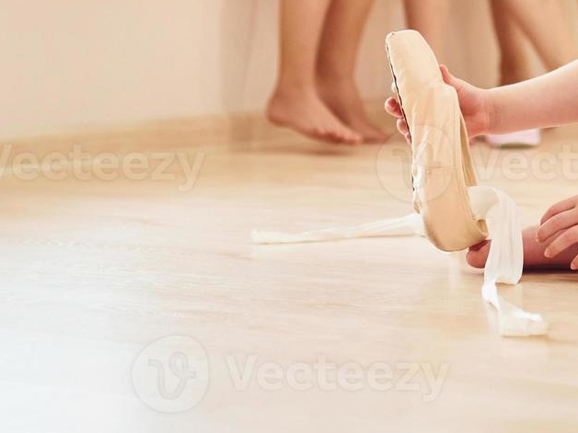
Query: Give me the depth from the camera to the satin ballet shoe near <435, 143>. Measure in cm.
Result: 193.1 cm
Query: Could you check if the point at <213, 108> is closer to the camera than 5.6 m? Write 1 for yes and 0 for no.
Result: 1
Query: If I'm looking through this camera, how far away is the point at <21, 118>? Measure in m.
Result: 2.707 m
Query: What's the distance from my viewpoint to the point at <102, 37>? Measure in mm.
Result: 2807 mm
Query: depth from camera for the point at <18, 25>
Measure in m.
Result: 2.711 m
